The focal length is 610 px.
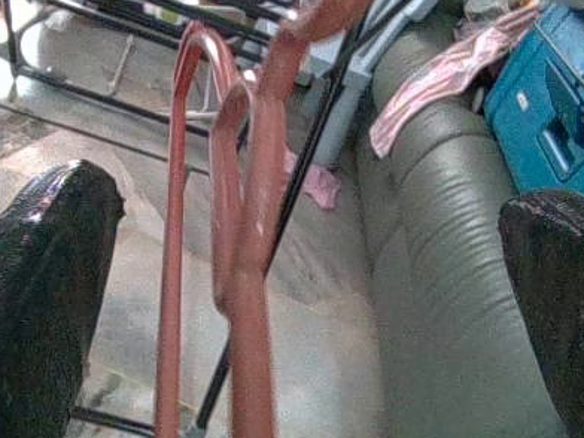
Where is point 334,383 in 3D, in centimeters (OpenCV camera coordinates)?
(7.0, 28.0, 105.3)

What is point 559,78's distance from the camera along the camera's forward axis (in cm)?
88.4

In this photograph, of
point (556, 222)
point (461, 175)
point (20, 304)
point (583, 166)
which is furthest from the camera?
point (461, 175)

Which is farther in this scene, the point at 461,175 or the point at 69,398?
the point at 461,175

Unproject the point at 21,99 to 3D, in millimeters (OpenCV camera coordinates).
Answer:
(-579, -256, 1228)

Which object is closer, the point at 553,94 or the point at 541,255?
the point at 541,255

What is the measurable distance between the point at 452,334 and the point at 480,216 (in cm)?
17.2

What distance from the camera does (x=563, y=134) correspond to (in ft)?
2.781

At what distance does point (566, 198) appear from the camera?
9.5cm

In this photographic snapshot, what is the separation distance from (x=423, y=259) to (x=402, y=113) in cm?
34.2

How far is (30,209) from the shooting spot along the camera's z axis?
0.076 meters

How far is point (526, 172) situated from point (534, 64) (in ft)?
0.608

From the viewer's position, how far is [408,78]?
1216mm

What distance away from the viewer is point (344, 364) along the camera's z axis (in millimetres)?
1091

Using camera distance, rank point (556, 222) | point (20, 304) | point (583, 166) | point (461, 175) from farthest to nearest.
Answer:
point (461, 175) > point (583, 166) > point (556, 222) > point (20, 304)

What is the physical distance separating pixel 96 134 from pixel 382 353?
724 millimetres

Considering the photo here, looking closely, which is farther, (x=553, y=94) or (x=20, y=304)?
(x=553, y=94)

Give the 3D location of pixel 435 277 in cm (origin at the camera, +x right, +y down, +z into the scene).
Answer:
(20.8, 8.5, 90.2)

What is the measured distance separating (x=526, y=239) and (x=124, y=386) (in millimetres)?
886

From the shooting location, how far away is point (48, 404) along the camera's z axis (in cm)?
7.3

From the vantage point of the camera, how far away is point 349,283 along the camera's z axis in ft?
4.085

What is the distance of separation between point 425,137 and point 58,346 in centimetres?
104.3

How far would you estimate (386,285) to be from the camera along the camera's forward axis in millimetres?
1077
